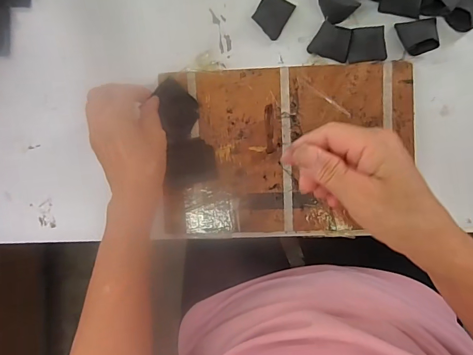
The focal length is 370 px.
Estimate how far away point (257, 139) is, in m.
0.398
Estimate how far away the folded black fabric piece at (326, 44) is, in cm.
39.9
